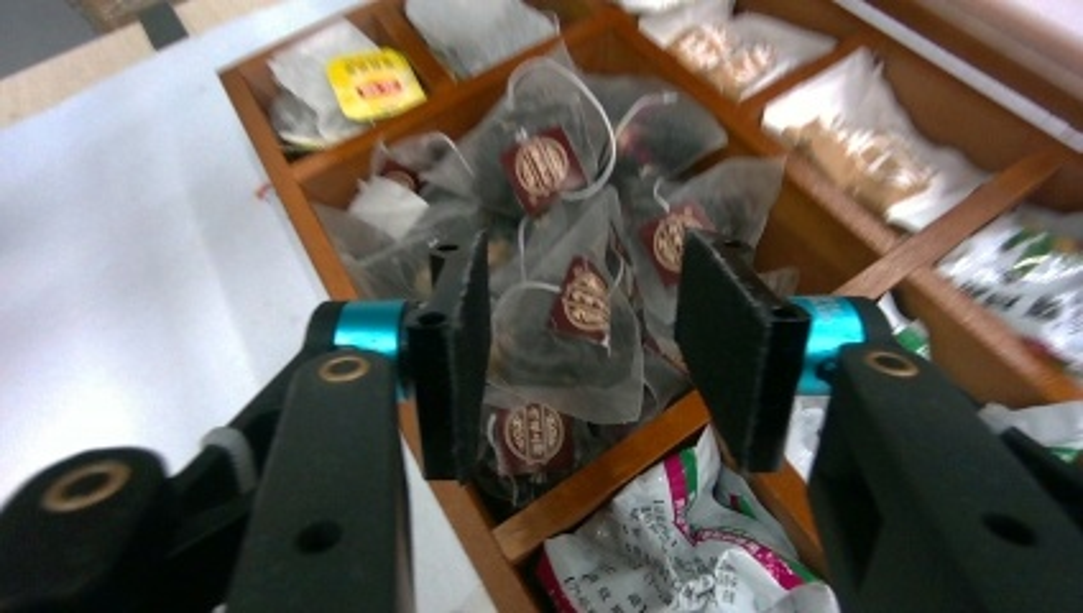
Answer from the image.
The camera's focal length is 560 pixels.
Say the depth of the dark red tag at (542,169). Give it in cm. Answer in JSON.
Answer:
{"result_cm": 15.2}
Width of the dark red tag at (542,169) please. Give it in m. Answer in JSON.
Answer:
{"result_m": 0.018}
